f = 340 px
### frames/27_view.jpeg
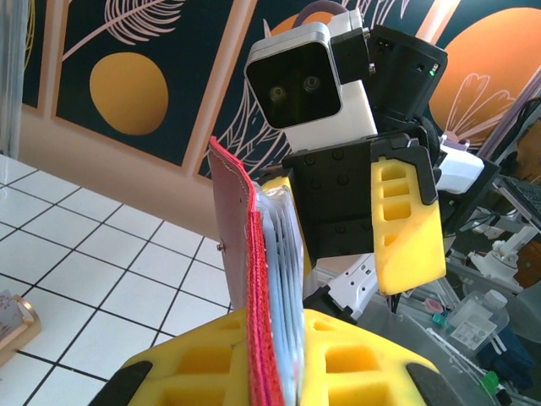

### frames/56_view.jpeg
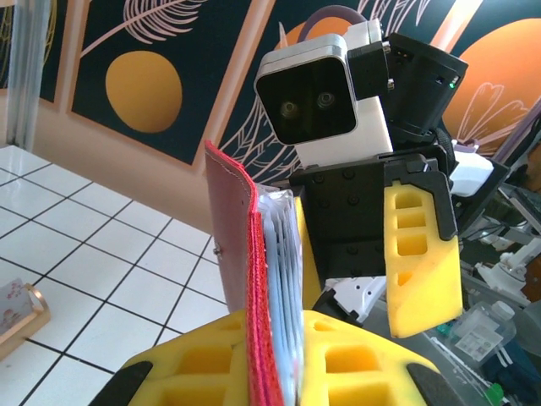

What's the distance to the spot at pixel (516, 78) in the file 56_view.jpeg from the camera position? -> 650mm.
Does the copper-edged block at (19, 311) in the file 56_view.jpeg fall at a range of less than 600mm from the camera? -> Yes.
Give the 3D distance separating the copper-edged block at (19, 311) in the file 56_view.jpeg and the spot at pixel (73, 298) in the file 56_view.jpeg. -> 80mm.
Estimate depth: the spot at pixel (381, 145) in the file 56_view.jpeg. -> 181mm.
